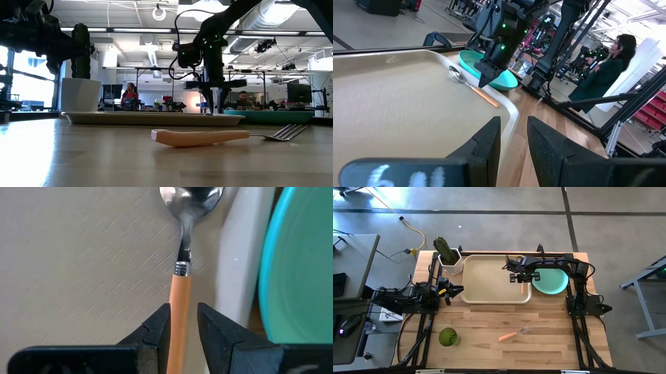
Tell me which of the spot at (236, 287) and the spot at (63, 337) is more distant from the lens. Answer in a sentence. As for the spot at (236, 287) and the spot at (63, 337), the farther away is the spot at (63, 337).
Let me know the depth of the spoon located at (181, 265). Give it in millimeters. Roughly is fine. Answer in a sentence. The camera depth at the spoon located at (181, 265) is 121 mm.
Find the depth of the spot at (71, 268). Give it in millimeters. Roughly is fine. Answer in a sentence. In camera coordinates, the spot at (71, 268) has a depth of 125 mm.
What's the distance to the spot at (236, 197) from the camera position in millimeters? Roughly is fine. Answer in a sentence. Judging by eye, the spot at (236, 197) is 106 mm from the camera.
